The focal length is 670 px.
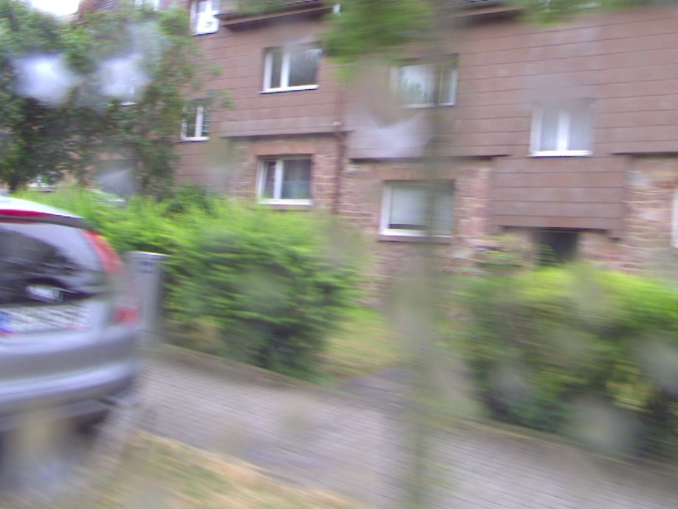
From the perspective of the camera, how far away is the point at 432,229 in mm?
2546

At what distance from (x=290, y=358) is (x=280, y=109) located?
416 inches

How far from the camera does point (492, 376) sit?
578 cm

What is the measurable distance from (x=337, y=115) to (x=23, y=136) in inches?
263

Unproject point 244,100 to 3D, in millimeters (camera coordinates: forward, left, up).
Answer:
(17007, 2411, 3779)

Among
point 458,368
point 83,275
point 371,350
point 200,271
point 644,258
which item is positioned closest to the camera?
point 83,275

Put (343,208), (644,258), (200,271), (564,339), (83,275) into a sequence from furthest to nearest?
(343,208) → (644,258) → (200,271) → (564,339) → (83,275)

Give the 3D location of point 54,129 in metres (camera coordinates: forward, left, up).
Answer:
(14.26, 6.09, 2.57)

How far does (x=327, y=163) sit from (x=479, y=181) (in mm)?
3774

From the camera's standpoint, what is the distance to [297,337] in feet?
22.4

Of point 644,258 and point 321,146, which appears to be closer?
point 644,258

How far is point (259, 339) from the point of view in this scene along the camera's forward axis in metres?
6.87

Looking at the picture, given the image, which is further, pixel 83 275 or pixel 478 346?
pixel 478 346

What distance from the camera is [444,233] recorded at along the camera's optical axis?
256 cm

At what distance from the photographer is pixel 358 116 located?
1523cm

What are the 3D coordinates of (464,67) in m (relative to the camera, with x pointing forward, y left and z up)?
(2.54, -0.48, 0.68)

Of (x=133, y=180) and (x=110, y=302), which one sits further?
(x=133, y=180)

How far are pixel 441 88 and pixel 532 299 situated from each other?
3.25 metres

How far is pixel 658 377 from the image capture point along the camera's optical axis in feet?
17.0

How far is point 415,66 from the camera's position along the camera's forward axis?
8.51ft

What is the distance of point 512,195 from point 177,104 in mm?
6801

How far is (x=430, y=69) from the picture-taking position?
2543 mm

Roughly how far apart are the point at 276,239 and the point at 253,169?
34.0 feet
